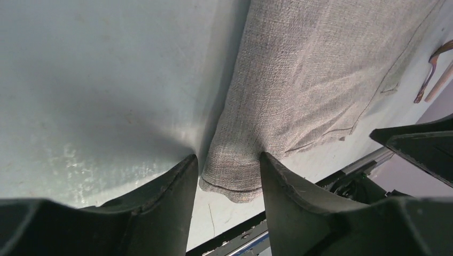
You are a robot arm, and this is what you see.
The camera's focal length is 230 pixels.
how much distance between gripper fingers and the cloth at pixel (326,50)
No need to be exact.
10 cm
